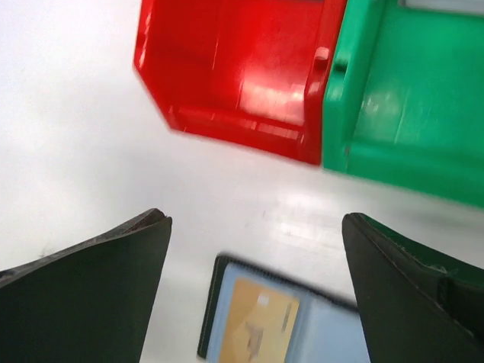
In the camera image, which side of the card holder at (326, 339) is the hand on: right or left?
left

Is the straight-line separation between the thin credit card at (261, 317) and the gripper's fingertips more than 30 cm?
no

